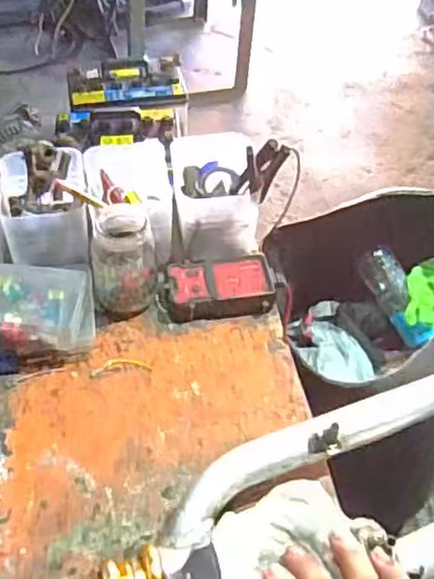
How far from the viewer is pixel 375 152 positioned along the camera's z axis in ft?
5.391

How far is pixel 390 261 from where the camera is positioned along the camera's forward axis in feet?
3.322

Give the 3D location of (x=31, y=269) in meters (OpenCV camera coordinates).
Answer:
(-0.182, -0.021, 0.655)

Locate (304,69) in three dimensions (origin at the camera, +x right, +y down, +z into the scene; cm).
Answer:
(24.7, -62.0, 182.0)

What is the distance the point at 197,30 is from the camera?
1.992 metres

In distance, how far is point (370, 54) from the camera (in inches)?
75.71

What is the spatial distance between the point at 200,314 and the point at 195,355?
0.042 meters

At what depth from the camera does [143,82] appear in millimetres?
1424

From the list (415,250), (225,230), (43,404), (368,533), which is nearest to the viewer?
(368,533)

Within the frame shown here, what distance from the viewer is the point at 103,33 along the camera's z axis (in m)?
1.928

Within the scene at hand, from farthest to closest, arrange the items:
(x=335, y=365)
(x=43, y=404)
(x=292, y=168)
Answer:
(x=292, y=168) → (x=335, y=365) → (x=43, y=404)

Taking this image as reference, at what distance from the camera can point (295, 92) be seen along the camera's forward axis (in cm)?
175.8

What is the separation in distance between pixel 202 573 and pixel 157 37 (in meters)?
1.810

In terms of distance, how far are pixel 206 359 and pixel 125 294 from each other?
0.329 feet

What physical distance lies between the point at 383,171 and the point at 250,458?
1189mm

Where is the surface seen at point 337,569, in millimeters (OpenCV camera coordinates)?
(83, 191, 498)

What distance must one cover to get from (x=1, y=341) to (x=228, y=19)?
5.183ft

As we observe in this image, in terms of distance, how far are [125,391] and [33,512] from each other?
12.6cm

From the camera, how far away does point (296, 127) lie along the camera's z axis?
5.522 feet

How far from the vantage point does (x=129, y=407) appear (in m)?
0.619

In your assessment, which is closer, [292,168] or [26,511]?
[26,511]

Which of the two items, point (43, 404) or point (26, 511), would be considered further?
point (43, 404)

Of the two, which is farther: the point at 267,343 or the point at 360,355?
the point at 360,355
